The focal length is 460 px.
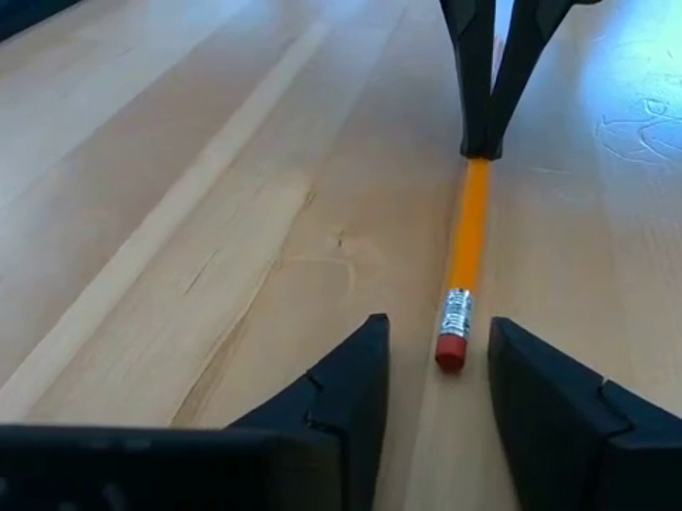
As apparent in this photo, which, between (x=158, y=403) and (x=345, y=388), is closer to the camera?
(x=345, y=388)

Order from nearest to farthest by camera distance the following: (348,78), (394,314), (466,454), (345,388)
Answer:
(345,388)
(466,454)
(394,314)
(348,78)

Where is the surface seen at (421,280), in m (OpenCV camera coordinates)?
(0.022, 0.007, 0.122)

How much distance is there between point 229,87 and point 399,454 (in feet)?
0.523

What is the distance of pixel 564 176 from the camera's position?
14.4 centimetres

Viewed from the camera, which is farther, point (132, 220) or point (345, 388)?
point (132, 220)

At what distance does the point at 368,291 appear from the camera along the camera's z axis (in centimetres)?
12.1

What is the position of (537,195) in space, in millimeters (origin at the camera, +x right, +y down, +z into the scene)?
(62, -19, 140)

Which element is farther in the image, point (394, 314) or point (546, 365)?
point (394, 314)

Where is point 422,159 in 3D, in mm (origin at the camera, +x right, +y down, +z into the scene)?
(28, -33, 157)

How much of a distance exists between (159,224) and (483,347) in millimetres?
98

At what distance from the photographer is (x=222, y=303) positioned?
4.76 inches

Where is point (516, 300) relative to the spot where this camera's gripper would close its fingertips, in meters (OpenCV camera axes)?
(0.023, -0.009, 0.007)

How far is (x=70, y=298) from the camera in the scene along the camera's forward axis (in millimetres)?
124

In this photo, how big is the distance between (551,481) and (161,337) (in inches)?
3.56

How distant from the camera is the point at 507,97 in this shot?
0.496ft

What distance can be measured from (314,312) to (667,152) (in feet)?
0.436

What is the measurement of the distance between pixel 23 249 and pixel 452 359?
0.396ft

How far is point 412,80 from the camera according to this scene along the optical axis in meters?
0.193

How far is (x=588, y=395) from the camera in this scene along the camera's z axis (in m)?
0.065

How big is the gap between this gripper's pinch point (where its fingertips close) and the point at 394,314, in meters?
0.013

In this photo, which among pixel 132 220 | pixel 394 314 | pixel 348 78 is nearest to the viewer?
pixel 394 314

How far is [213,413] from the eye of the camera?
102 mm

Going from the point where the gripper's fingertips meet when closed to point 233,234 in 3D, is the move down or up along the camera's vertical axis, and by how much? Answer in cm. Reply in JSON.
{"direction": "up", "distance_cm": 2.6}

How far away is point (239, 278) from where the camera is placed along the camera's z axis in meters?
0.126

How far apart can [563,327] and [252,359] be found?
7.5cm

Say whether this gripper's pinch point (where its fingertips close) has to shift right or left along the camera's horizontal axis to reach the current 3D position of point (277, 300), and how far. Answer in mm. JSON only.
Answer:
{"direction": "left", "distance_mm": 38}
